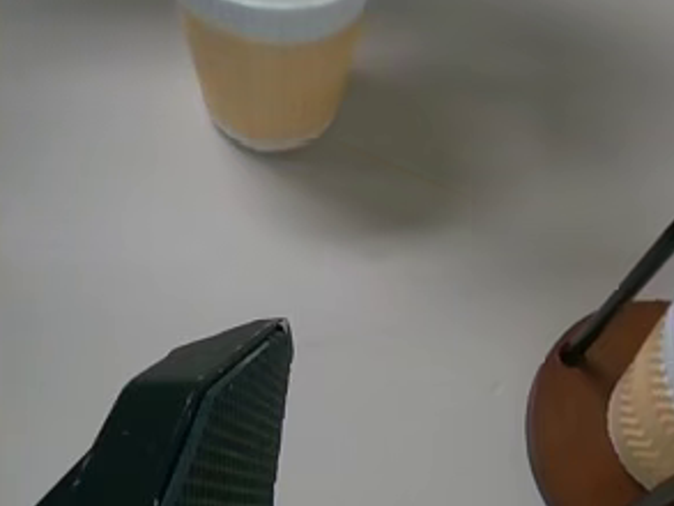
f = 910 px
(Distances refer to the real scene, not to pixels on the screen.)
The vector from the point at (171,95) to the point at (456,235) has a length of 127 mm.
Comparing the point at (152,399) and the point at (171,95), the more distant object is the point at (171,95).
Out of the point at (603,97) and the point at (288,88), closest to the camera is the point at (288,88).
The distance from the camera to the point at (484,150) is 373 mm.
The distance between the lens and the point at (500,171) is 370 mm.
